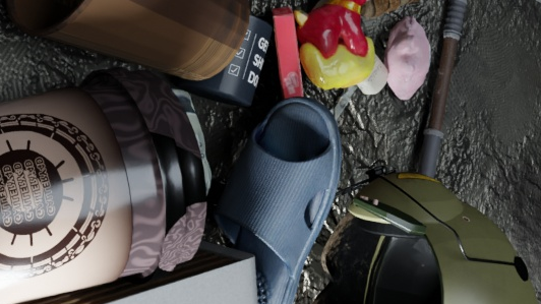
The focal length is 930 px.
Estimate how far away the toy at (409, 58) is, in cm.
106.1
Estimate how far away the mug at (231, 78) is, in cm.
89.5
